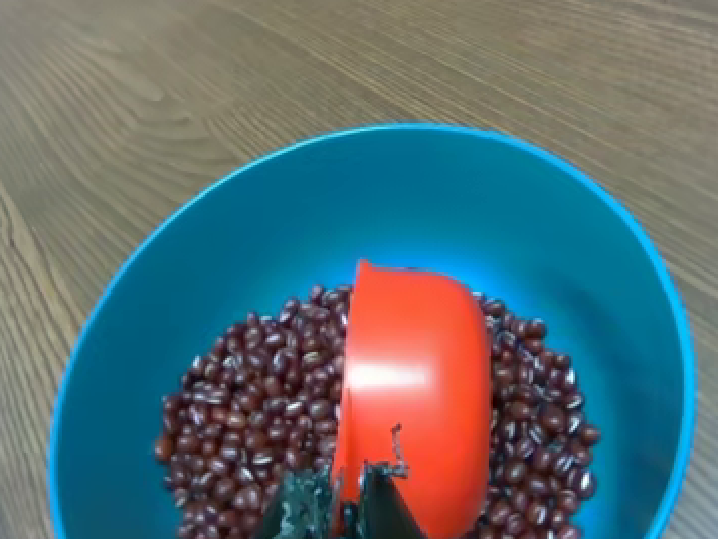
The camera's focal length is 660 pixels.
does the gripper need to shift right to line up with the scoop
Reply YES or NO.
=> YES
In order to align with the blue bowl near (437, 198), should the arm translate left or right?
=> Right
